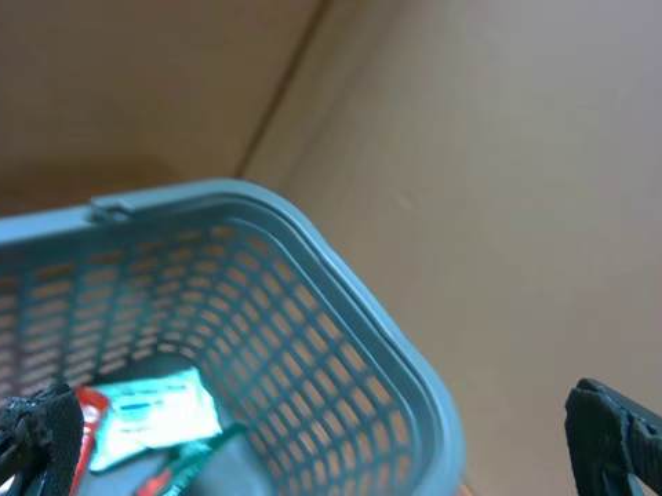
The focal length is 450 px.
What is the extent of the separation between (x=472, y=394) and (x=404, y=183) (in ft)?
1.039

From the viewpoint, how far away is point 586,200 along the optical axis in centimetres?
48.9

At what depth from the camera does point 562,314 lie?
53.5 centimetres

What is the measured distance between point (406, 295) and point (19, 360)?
47.9cm

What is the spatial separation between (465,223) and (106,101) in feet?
1.435

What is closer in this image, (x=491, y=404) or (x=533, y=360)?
(x=533, y=360)

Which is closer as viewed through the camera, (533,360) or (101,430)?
(101,430)

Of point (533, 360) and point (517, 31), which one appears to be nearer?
point (517, 31)

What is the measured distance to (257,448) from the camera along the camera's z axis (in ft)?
1.585

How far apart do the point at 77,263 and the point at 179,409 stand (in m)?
0.218

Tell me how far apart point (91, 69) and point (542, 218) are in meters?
0.497

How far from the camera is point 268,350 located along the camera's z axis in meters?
0.451

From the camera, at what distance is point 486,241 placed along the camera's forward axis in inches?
22.59

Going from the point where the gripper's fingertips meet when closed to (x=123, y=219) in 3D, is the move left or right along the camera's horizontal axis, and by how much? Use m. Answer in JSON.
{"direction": "left", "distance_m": 0.147}

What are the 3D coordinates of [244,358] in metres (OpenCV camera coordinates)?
(-0.091, 0.117, 0.473)

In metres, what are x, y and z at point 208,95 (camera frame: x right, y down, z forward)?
(-0.143, -0.179, 0.525)

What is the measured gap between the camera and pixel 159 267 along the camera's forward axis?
0.390 m

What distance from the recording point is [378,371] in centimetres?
38.2

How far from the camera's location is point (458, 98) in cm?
55.3

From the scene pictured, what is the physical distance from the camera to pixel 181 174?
0.592m

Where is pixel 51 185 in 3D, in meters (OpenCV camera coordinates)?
(-0.293, -0.066, 0.469)

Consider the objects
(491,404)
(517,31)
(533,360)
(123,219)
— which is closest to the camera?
(123,219)

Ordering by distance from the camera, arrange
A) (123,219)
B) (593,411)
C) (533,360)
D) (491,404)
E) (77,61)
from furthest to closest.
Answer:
(491,404) → (533,360) → (77,61) → (123,219) → (593,411)

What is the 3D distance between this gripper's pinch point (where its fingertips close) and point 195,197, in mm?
297

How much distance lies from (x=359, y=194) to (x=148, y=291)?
36.5 cm

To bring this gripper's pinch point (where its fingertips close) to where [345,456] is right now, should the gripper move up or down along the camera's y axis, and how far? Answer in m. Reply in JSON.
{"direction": "down", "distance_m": 0.156}

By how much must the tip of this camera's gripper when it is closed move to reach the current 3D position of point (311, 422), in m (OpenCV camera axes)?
(-0.019, 0.135, 0.337)
